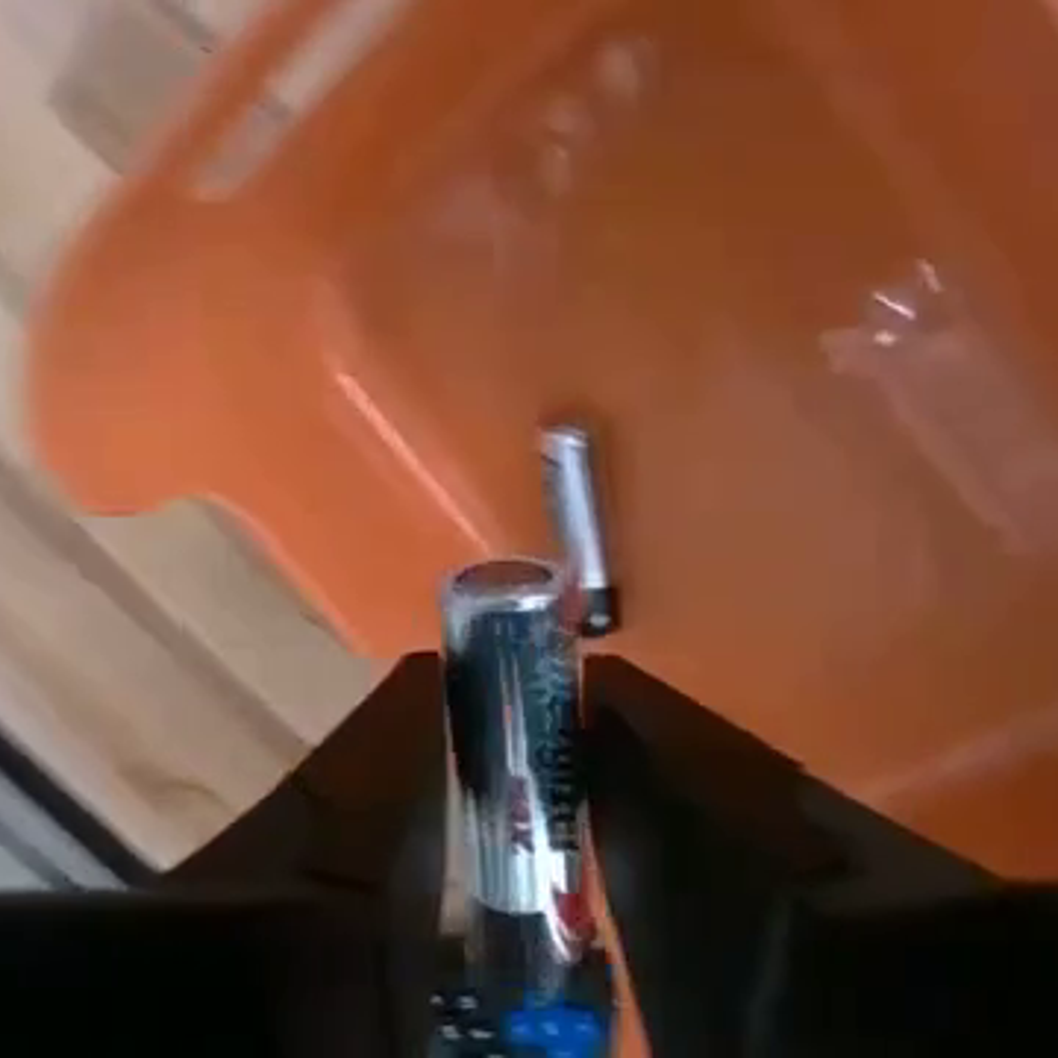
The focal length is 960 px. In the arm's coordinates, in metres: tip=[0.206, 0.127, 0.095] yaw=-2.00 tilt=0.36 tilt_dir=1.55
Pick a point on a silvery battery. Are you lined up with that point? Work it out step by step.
Silvery battery: pixel (512, 721)
Going straight down, the gripper lands at: (528, 694)
Gap right in the picture ~ 0.002 m
Gap up in the picture ~ 0.006 m, after correcting for the viewing angle (in raw pixels, the point is below the landing spot)
Picture right, in the arm's axes = (cos(yaw), sin(yaw)) = (cos(-2.00), sin(-2.00)) = (-0.416, -0.909)
Picture up, in the arm's axes = (-sin(yaw), cos(yaw)) = (0.909, -0.416)
Move = gap right * picture right + gap up * picture up = 0.002 * (-0.416, -0.909) + 0.006 * (0.909, -0.416) = (0.005, -0.004) m
Target = tip + move = (0.206, 0.127) + (0.005, -0.004) = (0.211, 0.123) m
Distance to move = sqrt(0.005**2 + (-0.004)**2) = 0.006 m
Lined up (within 0.02 m)? 0.006 < 0.02, so yes
